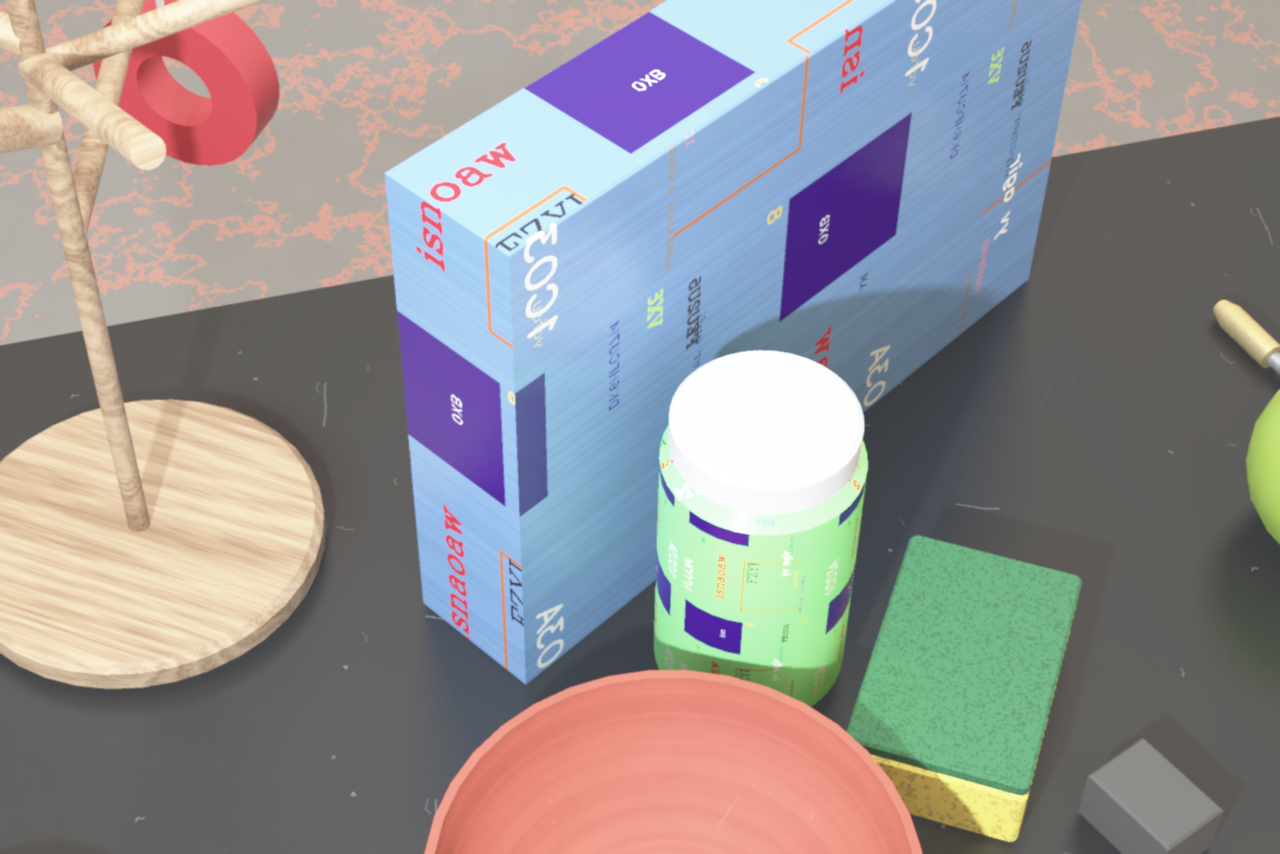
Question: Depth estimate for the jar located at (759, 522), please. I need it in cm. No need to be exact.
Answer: 69cm

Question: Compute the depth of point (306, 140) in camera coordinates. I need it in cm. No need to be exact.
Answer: 227cm

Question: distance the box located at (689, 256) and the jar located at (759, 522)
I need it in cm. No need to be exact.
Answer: 9cm

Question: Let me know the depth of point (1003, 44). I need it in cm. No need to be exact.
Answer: 80cm

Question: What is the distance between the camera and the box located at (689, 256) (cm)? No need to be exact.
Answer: 71cm

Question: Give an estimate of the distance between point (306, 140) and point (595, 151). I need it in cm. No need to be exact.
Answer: 165cm

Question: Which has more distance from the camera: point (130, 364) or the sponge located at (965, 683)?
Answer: Point (130, 364)

